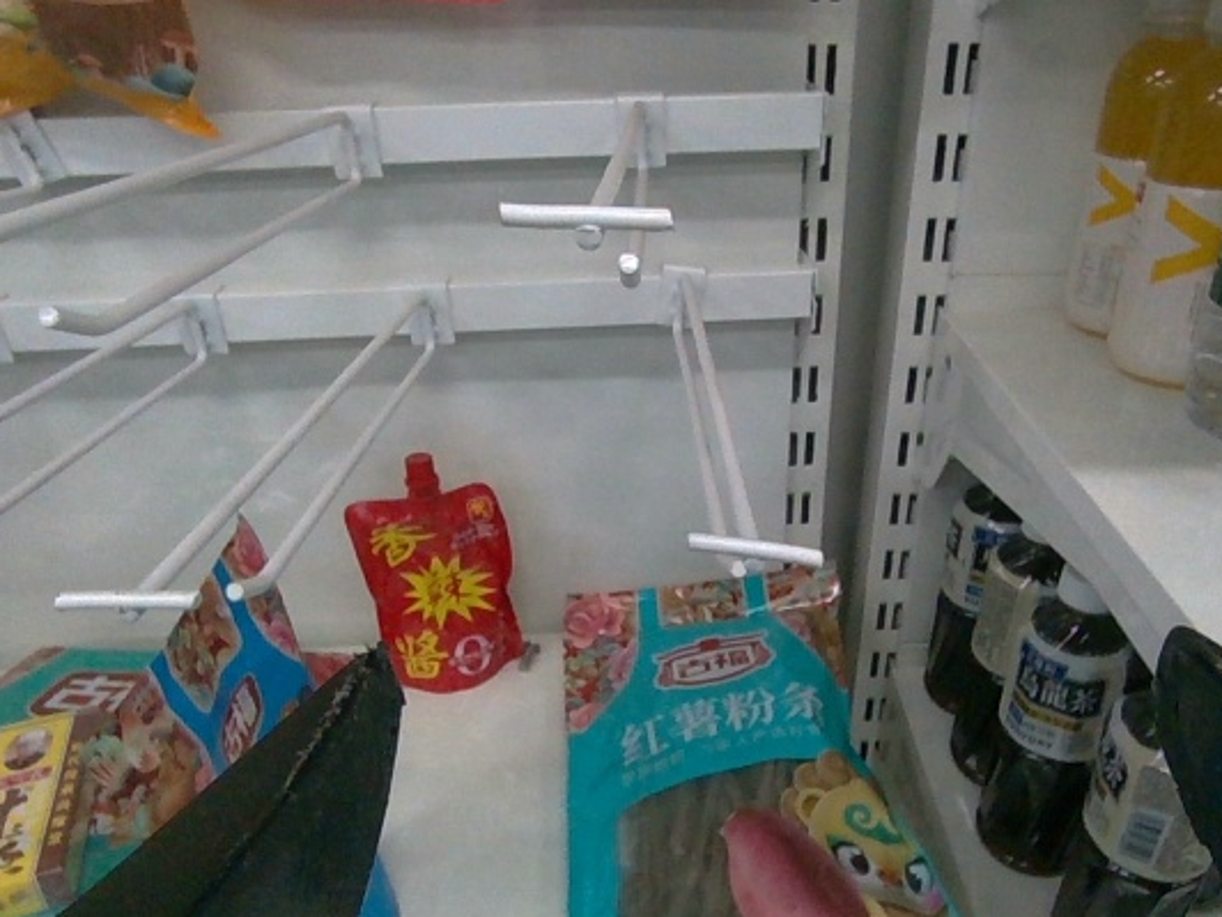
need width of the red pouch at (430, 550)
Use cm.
9.3 cm
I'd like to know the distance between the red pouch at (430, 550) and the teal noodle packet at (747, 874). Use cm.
28.4 cm
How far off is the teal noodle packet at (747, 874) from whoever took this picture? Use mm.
451 mm
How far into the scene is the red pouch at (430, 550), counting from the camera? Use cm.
59.5 cm
